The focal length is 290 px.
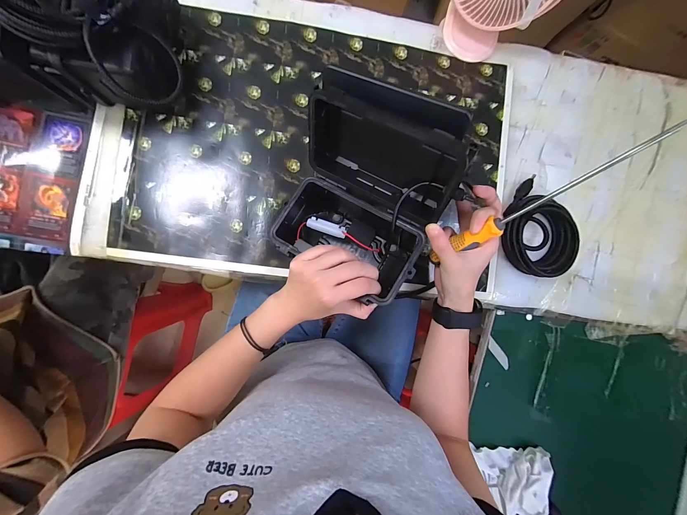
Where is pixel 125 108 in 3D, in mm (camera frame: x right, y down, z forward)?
(-318, -217, 422)

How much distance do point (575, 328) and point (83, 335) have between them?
2.798 ft

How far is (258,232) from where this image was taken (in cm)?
43.9

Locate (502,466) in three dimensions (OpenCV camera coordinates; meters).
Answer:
(0.247, 0.324, 0.450)

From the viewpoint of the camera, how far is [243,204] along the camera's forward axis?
43.5 cm

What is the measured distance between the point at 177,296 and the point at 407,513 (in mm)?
925

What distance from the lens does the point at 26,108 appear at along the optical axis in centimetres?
40.5

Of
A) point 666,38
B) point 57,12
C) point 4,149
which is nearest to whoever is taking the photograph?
point 57,12

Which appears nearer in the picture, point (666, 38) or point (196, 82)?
point (196, 82)

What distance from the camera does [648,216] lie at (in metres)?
0.47

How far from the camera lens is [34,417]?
441 mm

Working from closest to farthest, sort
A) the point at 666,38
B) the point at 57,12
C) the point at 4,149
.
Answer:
1. the point at 57,12
2. the point at 4,149
3. the point at 666,38

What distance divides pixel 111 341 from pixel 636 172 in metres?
0.99

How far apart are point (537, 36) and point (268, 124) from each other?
120.1 cm

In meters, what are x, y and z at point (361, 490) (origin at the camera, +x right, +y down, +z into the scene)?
(0.013, 0.166, 0.207)

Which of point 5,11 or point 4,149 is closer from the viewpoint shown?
point 5,11

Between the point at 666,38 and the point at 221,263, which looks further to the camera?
the point at 666,38

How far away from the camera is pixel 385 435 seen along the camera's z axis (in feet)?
0.85

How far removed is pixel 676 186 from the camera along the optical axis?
1.578 feet

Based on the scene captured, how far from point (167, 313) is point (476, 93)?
96.3 cm

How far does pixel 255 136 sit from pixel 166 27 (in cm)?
17.6

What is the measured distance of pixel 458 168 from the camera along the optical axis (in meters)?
0.30

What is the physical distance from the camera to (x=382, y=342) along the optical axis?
2.024ft
